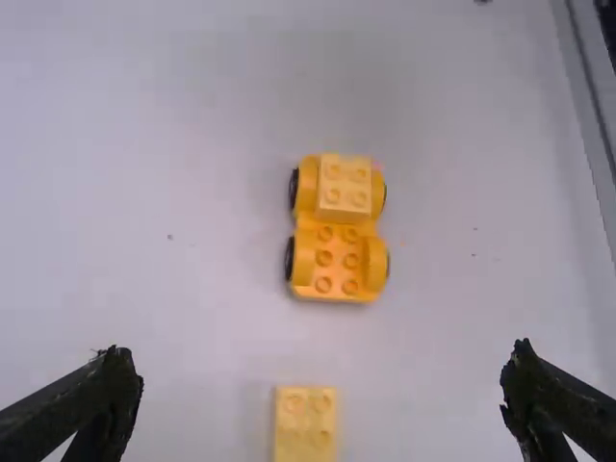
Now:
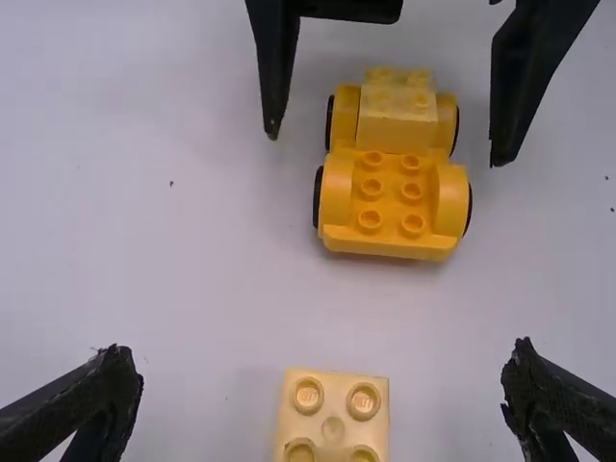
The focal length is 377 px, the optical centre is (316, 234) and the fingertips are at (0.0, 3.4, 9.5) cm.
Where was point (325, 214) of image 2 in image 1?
[296, 278]
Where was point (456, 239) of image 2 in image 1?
[379, 293]
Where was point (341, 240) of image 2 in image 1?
[305, 296]
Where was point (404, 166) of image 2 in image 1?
[347, 237]
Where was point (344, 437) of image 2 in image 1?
[314, 424]
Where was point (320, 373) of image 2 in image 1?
[300, 389]
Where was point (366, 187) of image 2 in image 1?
[322, 256]
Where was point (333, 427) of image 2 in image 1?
[309, 419]
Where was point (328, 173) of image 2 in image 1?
[299, 248]
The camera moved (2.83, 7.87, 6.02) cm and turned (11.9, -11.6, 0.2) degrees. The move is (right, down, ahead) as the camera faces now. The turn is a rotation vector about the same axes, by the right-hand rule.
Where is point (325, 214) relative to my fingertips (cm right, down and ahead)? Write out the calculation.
Match in image 1: (296, 278)
Lens distortion: small
Without the rotation = (296, 278) rotated by (-11.9, 11.6, -0.2) degrees = (374, 362)
Disparity in y = 362 - 214 = 148 px
Pixels from centre = 362 - 234 = 128 px
Depth = (focal length × move down - pixels from centre × move ahead) / disparity = (377 × 7.87 - 128 × 6.02) / 148 = (2966.99 - 770.56) / 148 = 2196.43 / 148 = 14.8 cm
Right of the camera = (x - centre x) × depth / focal length = (325 - 316) × 14.8 / 377 = 0.4 cm
Down from the camera = (y - centre y) × depth / focal length = (214 - 234) × 14.8 / 377 = -0.8 cm
From the fingertips = (right, down, depth) - fingertips = (0.4, -0.8, 14.8) - (0.0, 3.4, 9.5) = (0.4, -4.2, 5.3) cm
Between the fingers? no
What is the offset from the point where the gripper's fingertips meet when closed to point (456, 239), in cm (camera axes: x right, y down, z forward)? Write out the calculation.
Match in image 1: (379, 293)
Lens distortion: small
Without the rotation = (379, 293) rotated by (-11.9, 11.6, -0.2) degrees = (468, 383)
Disparity in y = 383 - 239 = 144 px
Pixels from centre = 383 - 234 = 149 px
Depth = (focal length × move down - pixels from centre × move ahead) / disparity = (377 × 7.87 - 149 × 6.02) / 144 = (2966.99 - 896.98) / 144 = 2070.01 / 144 = 14.4 cm
Right of the camera = (x - centre x) × depth / focal length = (456 - 316) × 14.4 / 377 = 5.3 cm
Down from the camera = (y - centre y) × depth / focal length = (239 - 234) × 14.4 / 377 = 0.2 cm
From the fingertips = (right, down, depth) - fingertips = (5.3, 0.2, 14.4) - (0.0, 3.4, 9.5) = (5.3, -3.2, 4.9) cm
Between the fingers? no
